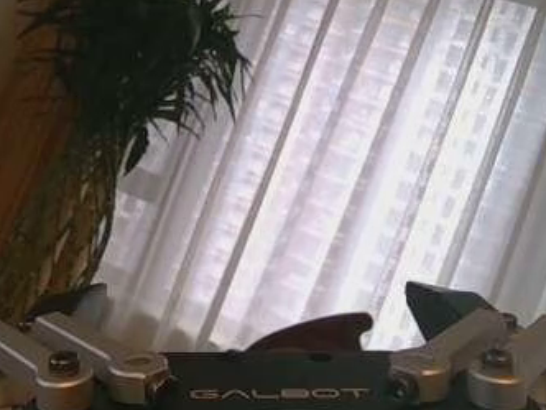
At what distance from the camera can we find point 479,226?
97.96 inches

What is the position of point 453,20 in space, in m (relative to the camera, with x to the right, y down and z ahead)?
(0.701, -0.722, 2.528)

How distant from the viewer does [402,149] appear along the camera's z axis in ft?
8.311

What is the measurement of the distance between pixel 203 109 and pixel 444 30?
1.007m

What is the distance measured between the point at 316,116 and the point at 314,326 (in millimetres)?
954

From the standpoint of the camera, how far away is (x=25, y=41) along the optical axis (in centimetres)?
253.9

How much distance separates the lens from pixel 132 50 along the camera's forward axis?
6.058 feet

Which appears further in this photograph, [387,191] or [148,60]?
[387,191]

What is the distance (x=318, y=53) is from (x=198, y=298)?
3.600 ft

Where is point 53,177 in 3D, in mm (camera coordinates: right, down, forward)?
(-671, -86, 1938)

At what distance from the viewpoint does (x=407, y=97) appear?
2540 mm

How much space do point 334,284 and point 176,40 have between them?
1174 millimetres

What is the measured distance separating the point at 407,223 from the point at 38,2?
5.645 feet

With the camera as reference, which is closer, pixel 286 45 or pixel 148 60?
pixel 148 60

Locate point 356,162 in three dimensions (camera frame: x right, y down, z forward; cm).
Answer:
(32.0, -17.2, 255.7)

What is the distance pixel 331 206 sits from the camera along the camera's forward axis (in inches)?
100.80

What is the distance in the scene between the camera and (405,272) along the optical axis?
2496 millimetres

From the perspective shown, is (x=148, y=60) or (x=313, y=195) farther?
(x=313, y=195)

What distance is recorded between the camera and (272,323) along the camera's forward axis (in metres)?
2.554

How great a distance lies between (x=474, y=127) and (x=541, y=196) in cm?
34.7

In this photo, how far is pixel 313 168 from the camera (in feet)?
8.457
